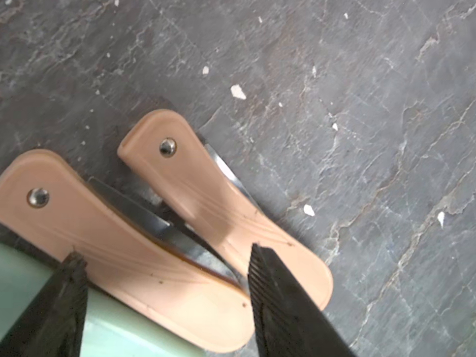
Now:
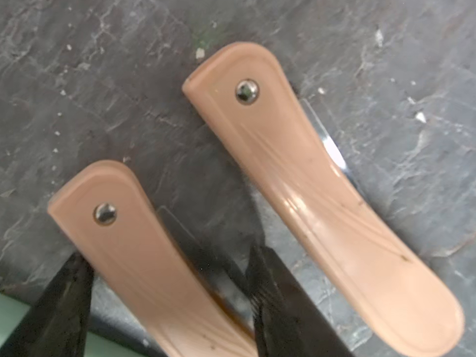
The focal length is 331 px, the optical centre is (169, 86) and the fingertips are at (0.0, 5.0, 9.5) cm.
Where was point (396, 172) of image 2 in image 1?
[321, 164]
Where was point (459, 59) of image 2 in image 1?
[355, 90]
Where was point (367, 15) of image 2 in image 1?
[308, 56]
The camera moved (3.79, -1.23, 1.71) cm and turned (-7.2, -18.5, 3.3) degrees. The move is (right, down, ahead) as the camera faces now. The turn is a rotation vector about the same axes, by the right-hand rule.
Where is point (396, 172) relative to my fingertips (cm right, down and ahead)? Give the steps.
Same point in image 1: (321, 164)
Lens distortion: small
Corrected for the turn = (321, 164) rotated by (7.2, 18.5, -3.3) degrees = (478, 120)
Disparity in x = 478 - 396 = 82 px
Pixels from centre = 478 - 169 = 309 px
Depth = (focal length * move right - pixels from centre * move ahead) / disparity = (331 * 3.79 - 309 * 1.71) / 82 = (1254.49 - 528.39) / 82 = 726.1 / 82 = 8.9 cm
Right of the camera: about 6.1 cm
Down from the camera: about 2.1 cm
Offset = (right, down, depth) - fingertips = (6.1, 2.1, 8.9) - (0.0, 5.0, 9.5) = (6.1, -2.9, -0.6) cm
Between the fingers? no
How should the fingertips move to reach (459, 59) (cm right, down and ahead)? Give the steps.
Same point in image 1: (355, 90)
Lens distortion: small
Corrected for the turn = (355, 90) rotated by (7.2, 18.5, -3.3) degrees = (536, 25)
Disparity in x = 536 - 459 = 77 px
Pixels from centre = 536 - 169 = 367 px
Depth = (focal length * move right - pixels from centre * move ahead) / disparity = (331 * 3.79 - 367 * 1.71) / 77 = (1254.49 - 627.57) / 77 = 626.92 / 77 = 8.1 cm
Right of the camera = (x - centre x) * depth / focal length = (459 - 169) * 8.1 / 331 = 7.1 cm
Down from the camera = (y - centre y) * depth / focal length = (59 - 86) * 8.1 / 331 = -0.7 cm
Offset = (right, down, depth) - fingertips = (7.1, -0.7, 8.1) - (0.0, 5.0, 9.5) = (7.1, -5.7, -1.4) cm
Between the fingers? no
